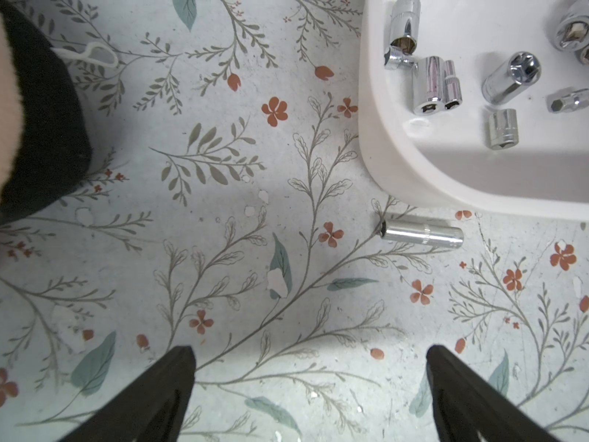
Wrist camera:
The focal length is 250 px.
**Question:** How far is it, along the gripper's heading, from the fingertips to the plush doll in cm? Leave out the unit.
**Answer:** 3.5

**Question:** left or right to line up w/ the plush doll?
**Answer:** left

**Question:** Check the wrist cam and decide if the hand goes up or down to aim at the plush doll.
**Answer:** up

